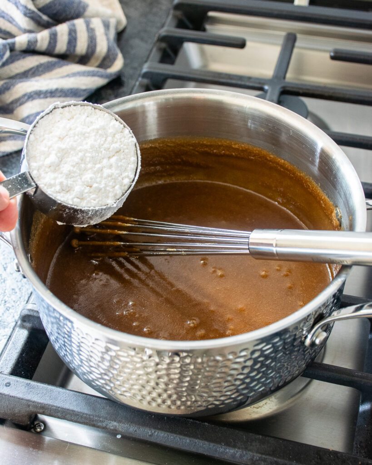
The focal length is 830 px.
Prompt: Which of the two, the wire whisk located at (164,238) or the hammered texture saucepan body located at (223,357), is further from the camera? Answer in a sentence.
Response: The wire whisk is further away.

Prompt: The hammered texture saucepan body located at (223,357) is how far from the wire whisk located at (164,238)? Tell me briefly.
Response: Approximately 185mm.

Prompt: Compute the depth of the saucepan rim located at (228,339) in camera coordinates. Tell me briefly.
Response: Somewhere near 436mm.

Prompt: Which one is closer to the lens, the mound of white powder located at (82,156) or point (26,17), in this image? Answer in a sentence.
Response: The mound of white powder located at (82,156) sits closer.

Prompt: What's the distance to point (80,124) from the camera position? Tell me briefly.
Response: Estimated at 528mm.

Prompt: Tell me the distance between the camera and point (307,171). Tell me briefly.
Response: 581mm or so.

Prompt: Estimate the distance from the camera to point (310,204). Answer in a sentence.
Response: The camera is 605mm from point (310,204).

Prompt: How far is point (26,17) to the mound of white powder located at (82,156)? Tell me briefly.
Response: About 188mm.

